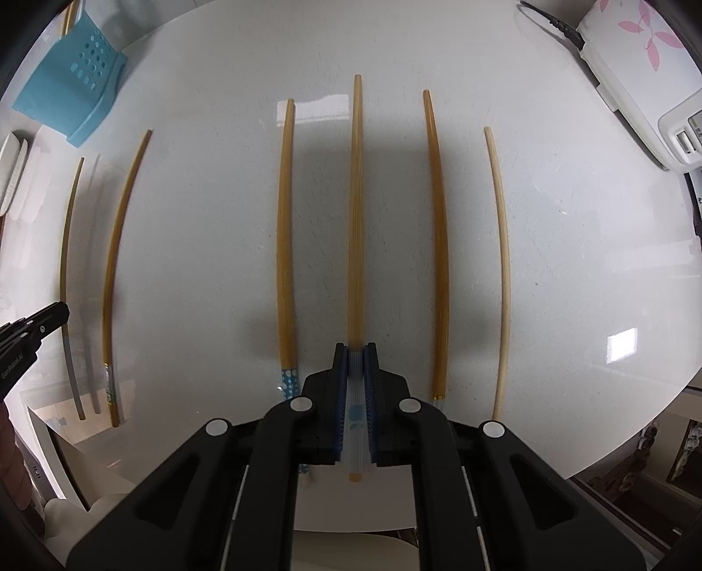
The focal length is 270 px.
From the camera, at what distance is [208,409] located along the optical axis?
136mm

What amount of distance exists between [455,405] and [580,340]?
0.338ft

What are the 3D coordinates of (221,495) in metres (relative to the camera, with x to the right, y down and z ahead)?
(-0.035, 0.054, 0.047)

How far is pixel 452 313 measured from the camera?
13.7 cm

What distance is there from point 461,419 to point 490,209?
0.403 ft

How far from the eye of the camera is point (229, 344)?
13.8 cm

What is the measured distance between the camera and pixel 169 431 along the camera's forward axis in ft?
0.441

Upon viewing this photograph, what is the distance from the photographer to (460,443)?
2.64 inches

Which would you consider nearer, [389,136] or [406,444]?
[406,444]

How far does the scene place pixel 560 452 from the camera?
0.131 metres

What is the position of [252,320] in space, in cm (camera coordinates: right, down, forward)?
(-5.6, 1.9, 13.8)

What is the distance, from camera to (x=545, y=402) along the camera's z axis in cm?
13.4

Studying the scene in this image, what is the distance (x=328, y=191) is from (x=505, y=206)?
0.344ft

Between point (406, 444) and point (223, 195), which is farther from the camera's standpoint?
point (223, 195)

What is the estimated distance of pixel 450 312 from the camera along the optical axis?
13.7cm

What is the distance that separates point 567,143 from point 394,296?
19.1 centimetres

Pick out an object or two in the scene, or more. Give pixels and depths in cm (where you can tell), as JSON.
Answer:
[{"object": "flowered white appliance", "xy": [635, 66]}, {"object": "like chopstick", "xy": [355, 197], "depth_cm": 14.1}]
